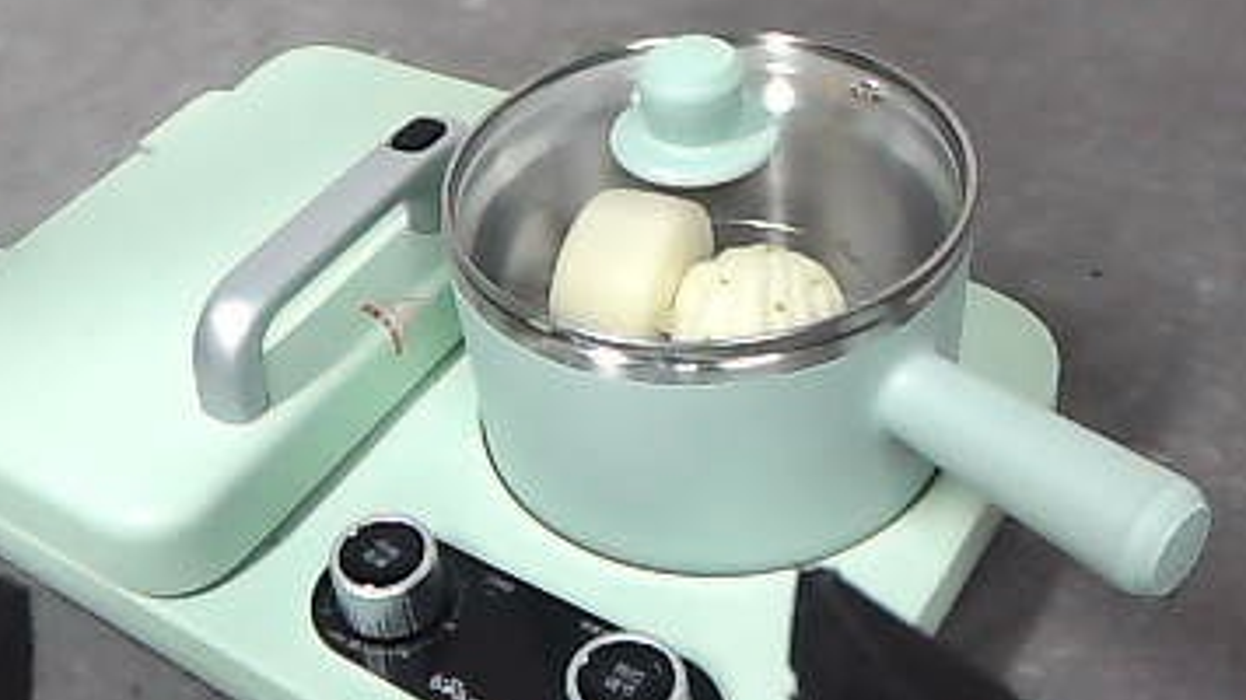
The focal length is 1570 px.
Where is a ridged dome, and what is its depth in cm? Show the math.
Location: (761, 299)
Edge pixels: (677, 300), (838, 285)
Size in pixels = √((838 − 677)² + (300 − 285)²) = 162 px
True size ≈ 4.7 cm
Distance = focal length × true size / size in pixels = 1570 × 4.7 / 162 = 45.5 cm
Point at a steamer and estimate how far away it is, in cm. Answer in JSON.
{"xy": [708, 376], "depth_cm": 42.3}
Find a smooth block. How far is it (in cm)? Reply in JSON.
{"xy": [628, 264], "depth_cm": 48.9}
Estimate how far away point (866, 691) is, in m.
0.101
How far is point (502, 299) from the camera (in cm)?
45.2
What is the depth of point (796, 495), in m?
0.451
